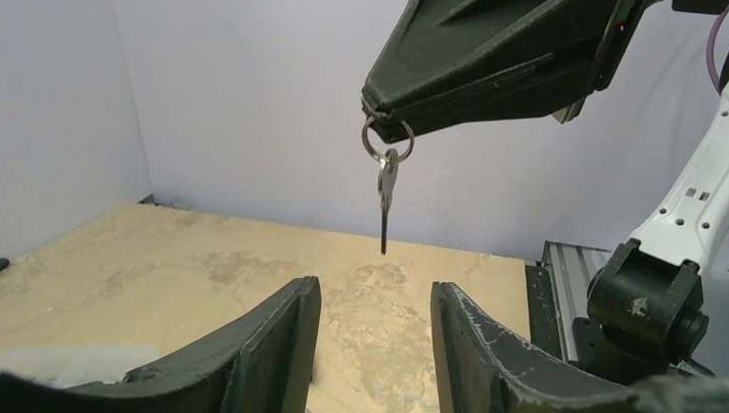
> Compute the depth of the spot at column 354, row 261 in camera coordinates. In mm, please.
644
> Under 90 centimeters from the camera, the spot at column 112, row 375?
Yes.
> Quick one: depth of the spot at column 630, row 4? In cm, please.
13
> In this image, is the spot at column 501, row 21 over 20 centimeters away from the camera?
No.
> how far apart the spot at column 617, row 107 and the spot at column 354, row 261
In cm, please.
42
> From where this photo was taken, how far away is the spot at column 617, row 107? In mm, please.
577
